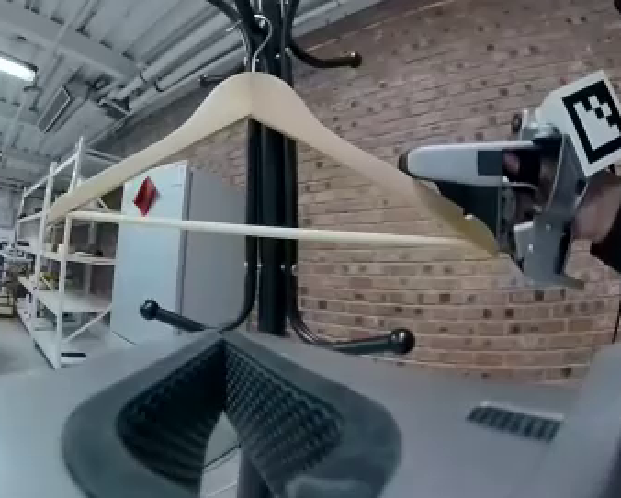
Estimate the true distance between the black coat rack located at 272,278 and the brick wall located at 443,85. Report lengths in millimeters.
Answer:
~1394 mm
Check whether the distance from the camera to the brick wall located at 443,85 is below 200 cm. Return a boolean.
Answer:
True
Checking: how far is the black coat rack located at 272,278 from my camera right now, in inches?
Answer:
~11.7 in
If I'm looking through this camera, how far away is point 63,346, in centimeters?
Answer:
~167.5 cm
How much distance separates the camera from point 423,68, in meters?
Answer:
~1.243 m
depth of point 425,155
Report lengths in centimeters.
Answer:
~21.9 cm
